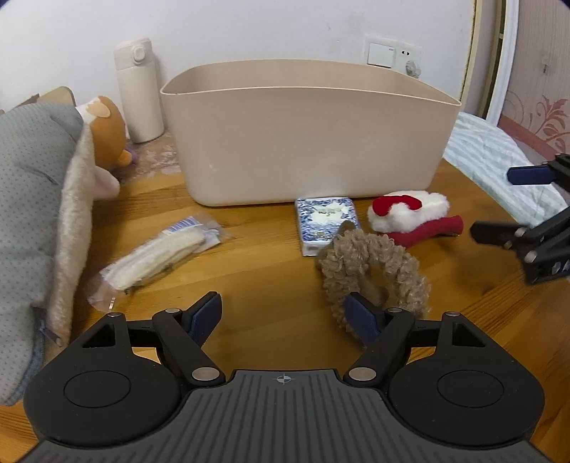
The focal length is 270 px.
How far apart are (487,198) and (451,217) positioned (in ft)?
0.514

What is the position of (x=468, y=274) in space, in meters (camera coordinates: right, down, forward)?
(0.167, 0.036, 0.201)

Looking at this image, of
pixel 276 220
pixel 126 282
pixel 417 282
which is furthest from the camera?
pixel 276 220

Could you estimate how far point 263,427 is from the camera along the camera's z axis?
0.044 meters

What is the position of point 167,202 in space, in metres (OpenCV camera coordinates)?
(-0.126, -0.034, 0.263)

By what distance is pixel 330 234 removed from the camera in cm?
20.7

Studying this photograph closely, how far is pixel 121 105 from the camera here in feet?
1.218

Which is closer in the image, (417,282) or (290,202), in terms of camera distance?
(417,282)

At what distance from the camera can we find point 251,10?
0.343 meters

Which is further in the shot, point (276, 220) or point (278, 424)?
point (276, 220)

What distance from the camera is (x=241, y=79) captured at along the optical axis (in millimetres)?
325

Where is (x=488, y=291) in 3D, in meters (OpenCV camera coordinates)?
(0.183, 0.051, 0.185)

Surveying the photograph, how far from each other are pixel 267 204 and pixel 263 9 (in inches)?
15.08

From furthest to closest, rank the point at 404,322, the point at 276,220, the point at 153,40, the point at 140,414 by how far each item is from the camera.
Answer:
the point at 153,40, the point at 276,220, the point at 404,322, the point at 140,414

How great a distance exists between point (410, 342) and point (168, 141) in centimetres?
43.0

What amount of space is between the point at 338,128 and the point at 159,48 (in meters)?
0.378

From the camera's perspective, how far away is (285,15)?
0.366m

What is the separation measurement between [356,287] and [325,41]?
49.8cm

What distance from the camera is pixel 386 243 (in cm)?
14.7

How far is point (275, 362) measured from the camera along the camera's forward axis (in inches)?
5.90

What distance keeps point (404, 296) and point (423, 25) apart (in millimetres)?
677

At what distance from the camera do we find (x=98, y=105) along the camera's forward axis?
25.0 centimetres

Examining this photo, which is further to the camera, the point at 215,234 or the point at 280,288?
the point at 215,234
